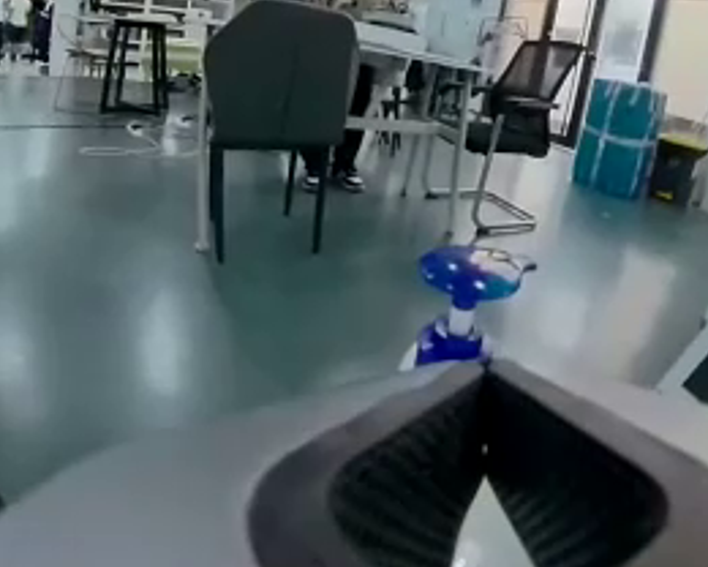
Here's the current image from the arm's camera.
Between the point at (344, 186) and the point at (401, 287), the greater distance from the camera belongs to the point at (344, 186).
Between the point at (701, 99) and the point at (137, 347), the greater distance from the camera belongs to the point at (701, 99).
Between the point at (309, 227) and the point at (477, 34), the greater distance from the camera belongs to the point at (477, 34).
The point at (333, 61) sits 1.00 m from the camera.
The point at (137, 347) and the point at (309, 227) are 0.80 m apart.
